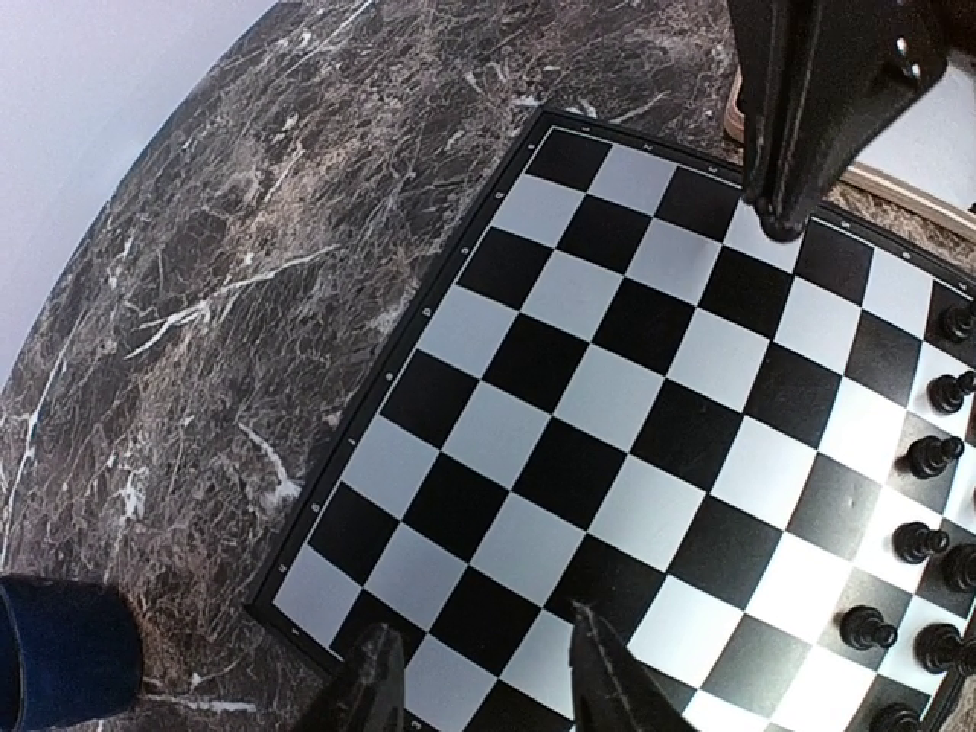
State the gripper-frame displacement from the fingertips to the small black pawn seen at (865,632). [cm]
right by 13.0 cm; down by 4.7 cm; forward by 1.8 cm

Which way and how far, on each of its three axes, should the hand travel to reach the blue cup seen at (69,633) in cm?
left by 20.7 cm; down by 11.0 cm; forward by 5.1 cm

how much further forward from the fingertips to the board seen at (638,410)
[cm]
9.9 cm

How far past the fingertips, in the pointing direction, is the tiny pawn seen at (917,542) in cm?
3.4 cm

